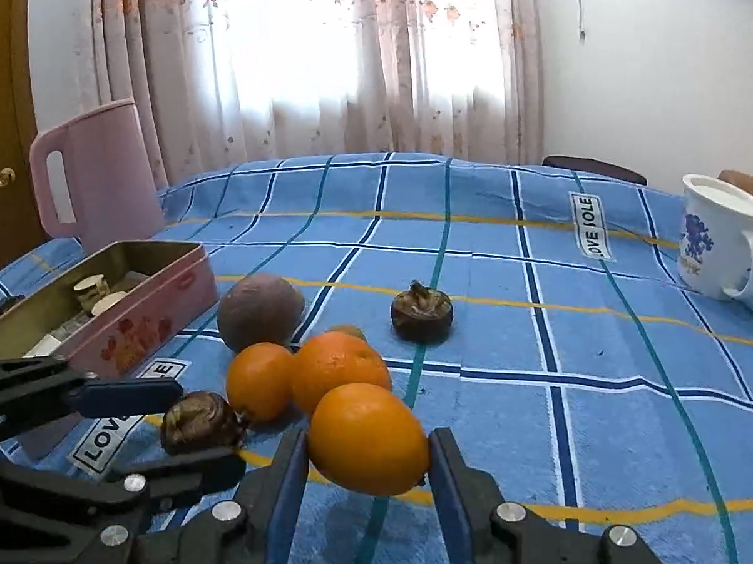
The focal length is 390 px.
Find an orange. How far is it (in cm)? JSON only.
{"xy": [365, 439], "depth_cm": 10.7}
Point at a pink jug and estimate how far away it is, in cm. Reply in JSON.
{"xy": [108, 174], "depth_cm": 40.5}
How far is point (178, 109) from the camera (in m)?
0.894
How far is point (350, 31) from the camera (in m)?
1.123
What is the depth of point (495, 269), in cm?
29.7
